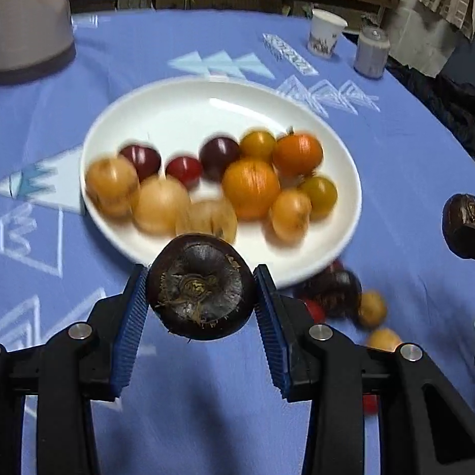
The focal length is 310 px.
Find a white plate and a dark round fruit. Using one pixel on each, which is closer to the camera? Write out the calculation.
White plate: pixel (200, 102), depth: about 35.3 cm
Dark round fruit: pixel (200, 287), depth: about 10.6 cm
Depths: 10.6 < 35.3
Closer to the camera: dark round fruit
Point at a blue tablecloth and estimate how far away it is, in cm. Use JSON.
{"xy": [200, 51], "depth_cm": 49.1}
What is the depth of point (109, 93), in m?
0.382
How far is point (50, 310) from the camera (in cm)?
19.8
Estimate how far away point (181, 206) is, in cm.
23.4
